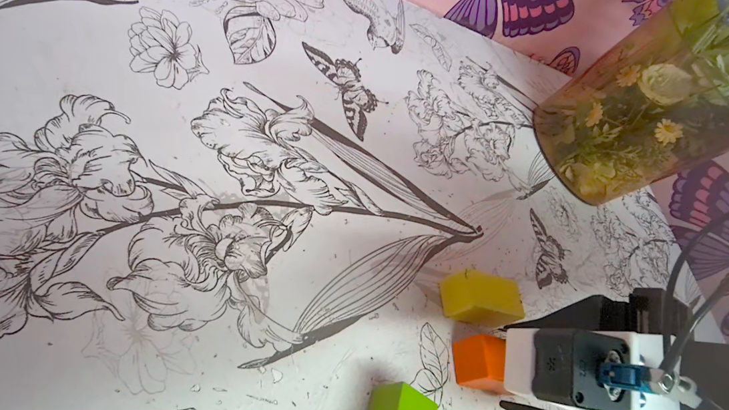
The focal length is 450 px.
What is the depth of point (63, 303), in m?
0.219
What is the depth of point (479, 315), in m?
0.345
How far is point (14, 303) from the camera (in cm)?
20.8
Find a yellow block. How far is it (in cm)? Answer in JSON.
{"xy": [480, 297], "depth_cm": 33.6}
